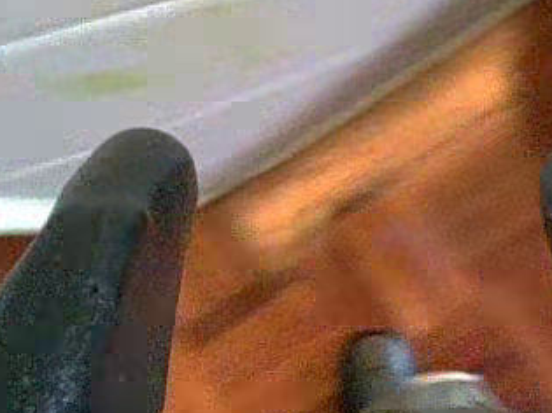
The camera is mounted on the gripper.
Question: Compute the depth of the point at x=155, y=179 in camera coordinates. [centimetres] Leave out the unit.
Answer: 8.6

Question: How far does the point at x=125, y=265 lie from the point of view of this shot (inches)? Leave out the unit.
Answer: 2.8

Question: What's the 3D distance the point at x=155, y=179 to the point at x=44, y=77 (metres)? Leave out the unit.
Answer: 0.137

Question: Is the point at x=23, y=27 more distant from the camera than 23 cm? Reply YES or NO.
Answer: NO.

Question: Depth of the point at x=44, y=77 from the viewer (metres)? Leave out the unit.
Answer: 0.208

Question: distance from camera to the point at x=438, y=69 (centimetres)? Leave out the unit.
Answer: 62.6

